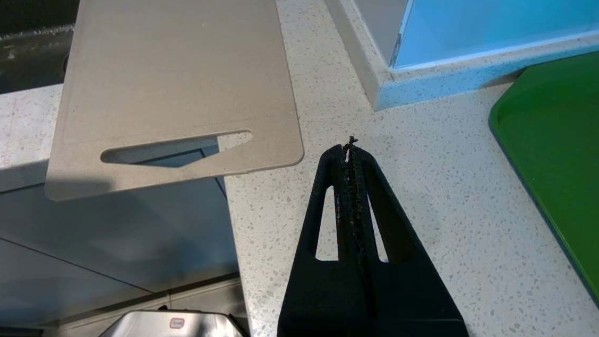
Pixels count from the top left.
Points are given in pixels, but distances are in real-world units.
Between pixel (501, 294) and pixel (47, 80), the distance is 818 mm.
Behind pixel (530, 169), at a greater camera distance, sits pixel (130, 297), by 543 mm.
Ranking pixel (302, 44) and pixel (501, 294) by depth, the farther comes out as pixel (302, 44).
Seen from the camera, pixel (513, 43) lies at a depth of 426 mm.
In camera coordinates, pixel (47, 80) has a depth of 668 mm.
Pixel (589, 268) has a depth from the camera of 370 mm.
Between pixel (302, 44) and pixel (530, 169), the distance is 359 mm.
